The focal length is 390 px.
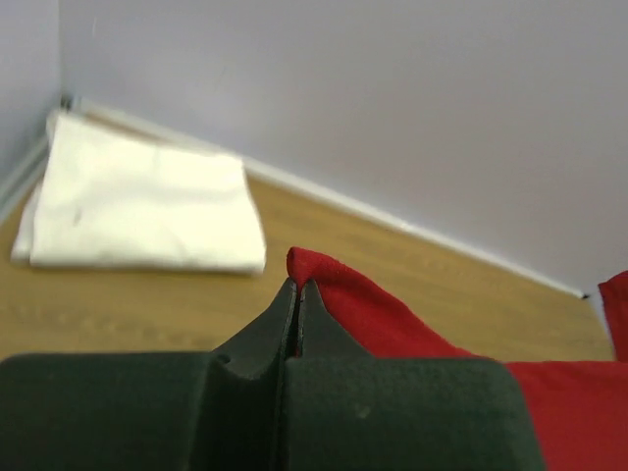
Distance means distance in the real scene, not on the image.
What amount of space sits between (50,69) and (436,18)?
0.51 metres

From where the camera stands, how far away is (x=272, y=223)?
55.4cm

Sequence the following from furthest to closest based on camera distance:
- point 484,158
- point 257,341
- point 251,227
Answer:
point 484,158
point 251,227
point 257,341

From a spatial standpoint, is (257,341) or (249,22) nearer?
(257,341)

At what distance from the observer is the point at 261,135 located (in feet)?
2.07

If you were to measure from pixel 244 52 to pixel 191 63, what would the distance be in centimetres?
8.0

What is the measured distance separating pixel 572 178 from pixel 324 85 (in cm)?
47.2

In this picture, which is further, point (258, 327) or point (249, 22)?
point (249, 22)

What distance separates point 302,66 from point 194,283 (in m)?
0.34

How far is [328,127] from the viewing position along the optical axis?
24.21 inches

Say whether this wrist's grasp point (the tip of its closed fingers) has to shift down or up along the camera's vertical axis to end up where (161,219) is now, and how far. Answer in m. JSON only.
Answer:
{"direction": "up", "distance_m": 0.042}

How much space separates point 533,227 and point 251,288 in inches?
23.95

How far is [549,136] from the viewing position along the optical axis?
613 millimetres

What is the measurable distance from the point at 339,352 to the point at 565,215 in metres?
0.83

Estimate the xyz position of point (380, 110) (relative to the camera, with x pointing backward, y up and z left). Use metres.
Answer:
(-0.590, 0.200, -0.098)

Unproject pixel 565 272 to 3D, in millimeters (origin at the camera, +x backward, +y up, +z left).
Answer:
(-888, -75, -581)

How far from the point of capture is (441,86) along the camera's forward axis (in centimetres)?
55.5

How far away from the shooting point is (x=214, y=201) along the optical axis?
46.8 centimetres

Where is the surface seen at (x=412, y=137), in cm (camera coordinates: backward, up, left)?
(-62.5, 16.7, -15.7)

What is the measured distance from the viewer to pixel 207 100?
1.928 ft

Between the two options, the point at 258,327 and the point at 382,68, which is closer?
the point at 258,327

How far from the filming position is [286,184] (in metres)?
0.62

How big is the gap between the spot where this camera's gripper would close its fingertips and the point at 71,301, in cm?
31.8

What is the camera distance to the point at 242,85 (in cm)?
56.8

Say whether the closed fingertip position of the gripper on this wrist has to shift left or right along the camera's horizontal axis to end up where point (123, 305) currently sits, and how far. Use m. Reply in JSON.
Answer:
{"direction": "left", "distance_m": 0.190}

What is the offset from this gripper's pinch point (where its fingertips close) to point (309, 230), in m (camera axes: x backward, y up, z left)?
(-0.432, 0.034, 0.004)

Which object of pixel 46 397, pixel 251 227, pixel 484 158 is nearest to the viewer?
pixel 46 397
